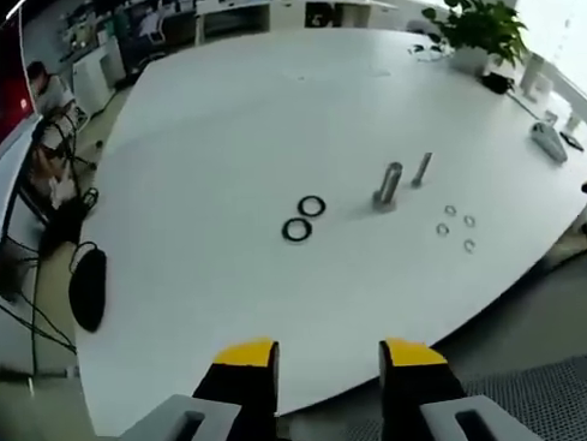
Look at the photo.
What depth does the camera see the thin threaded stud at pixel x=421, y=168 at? Approx. 308 mm
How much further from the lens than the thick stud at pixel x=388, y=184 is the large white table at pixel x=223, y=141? Approx. 129 mm
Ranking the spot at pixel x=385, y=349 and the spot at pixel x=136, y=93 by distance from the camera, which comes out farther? The spot at pixel x=136, y=93
